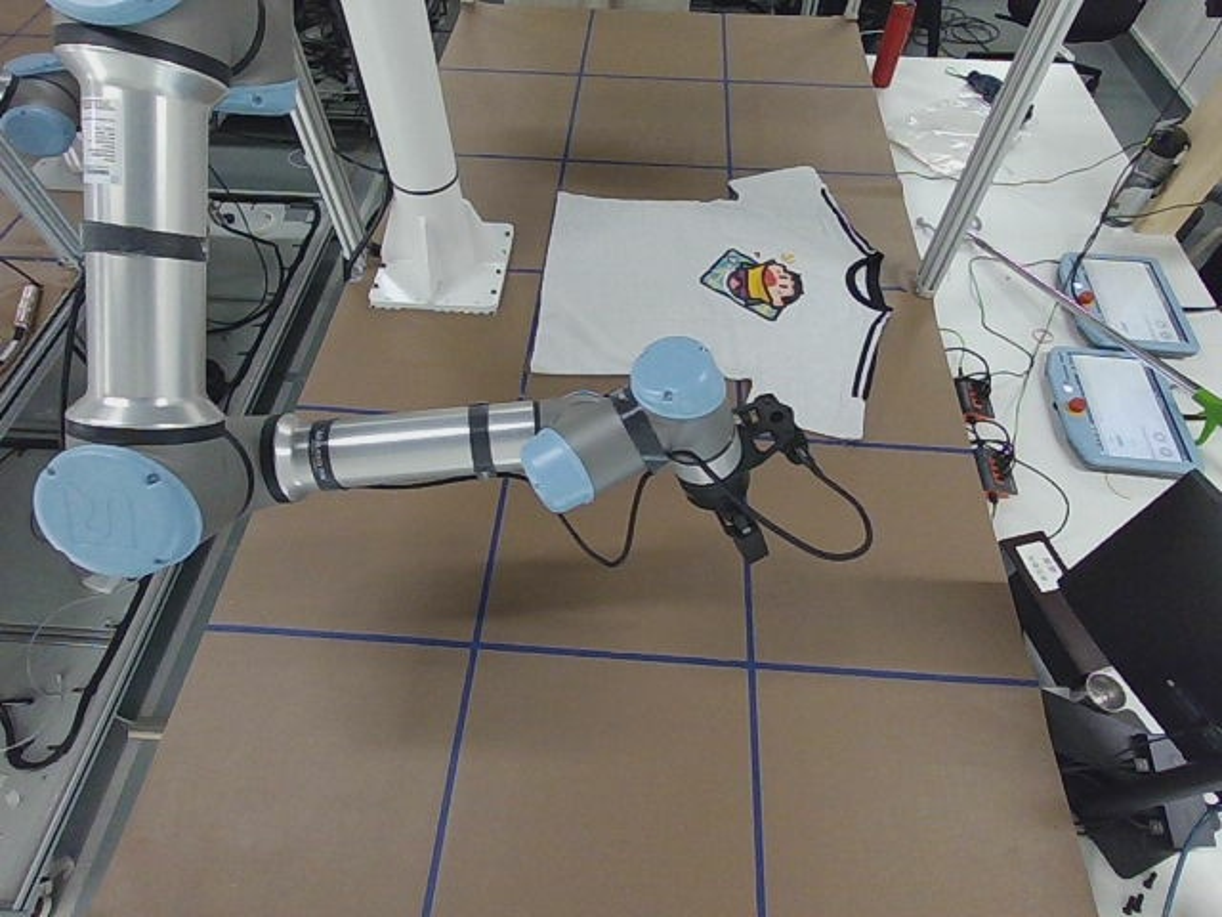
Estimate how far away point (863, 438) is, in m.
1.24
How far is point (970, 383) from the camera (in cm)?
138.5
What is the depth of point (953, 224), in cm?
129.0
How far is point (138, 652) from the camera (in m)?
1.77
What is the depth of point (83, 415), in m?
0.56
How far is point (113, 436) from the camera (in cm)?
55.6
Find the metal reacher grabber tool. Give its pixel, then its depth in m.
(1093, 318), 1.485 m
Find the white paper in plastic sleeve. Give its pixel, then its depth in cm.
(944, 125), 197.5 cm
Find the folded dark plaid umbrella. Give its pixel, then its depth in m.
(976, 81), 2.077 m
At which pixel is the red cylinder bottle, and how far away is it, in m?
(898, 29), 1.970 m
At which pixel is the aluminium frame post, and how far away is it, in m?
(1045, 33), 1.016 m
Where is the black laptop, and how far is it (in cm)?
(1133, 625), 90.3 cm
